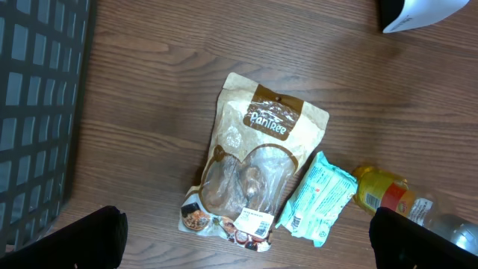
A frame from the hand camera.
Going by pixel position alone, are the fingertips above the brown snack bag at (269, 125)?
No.
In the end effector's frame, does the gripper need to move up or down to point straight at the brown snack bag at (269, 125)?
In the tool frame, pointing straight at the brown snack bag at (269, 125) requires the gripper to move down.
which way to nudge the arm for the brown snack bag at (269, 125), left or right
To bring the tool in line with the brown snack bag, nudge it right.
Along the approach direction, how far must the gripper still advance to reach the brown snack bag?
Ignoring sideways offset, the brown snack bag is ahead of the fingertips along the gripper's pointing direction by 23.8 cm.
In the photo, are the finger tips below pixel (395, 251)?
No.
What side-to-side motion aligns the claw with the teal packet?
Lining my fingers up with the teal packet takes a sideways move of 11.8 cm to the right.
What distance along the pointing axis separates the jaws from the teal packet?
The gripper's remaining advance to be level with the teal packet is 19.8 cm.
